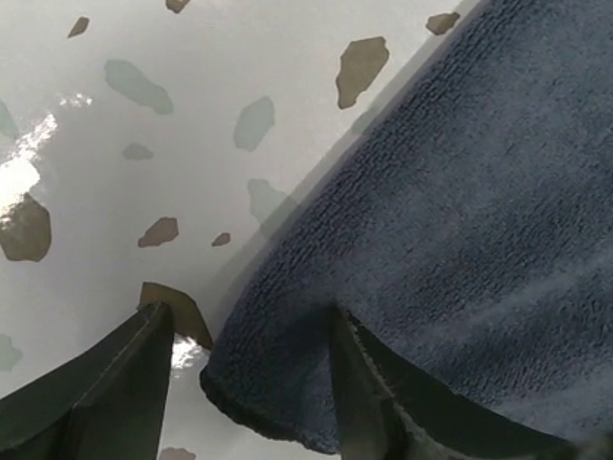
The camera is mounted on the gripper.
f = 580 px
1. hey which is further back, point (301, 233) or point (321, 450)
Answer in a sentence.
Point (321, 450) is the farther one.
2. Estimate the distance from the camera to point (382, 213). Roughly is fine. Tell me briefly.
6 inches from the camera.
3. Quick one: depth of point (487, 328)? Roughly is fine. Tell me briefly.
6 inches, roughly.
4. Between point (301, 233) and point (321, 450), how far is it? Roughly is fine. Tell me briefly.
Estimated: 3 inches.
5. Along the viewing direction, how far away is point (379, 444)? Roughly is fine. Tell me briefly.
3 inches or so.
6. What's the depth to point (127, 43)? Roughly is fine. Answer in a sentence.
It's 5 inches away.
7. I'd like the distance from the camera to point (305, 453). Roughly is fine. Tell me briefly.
Maybe 7 inches.
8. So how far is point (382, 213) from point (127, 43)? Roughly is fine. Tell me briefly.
Approximately 3 inches.
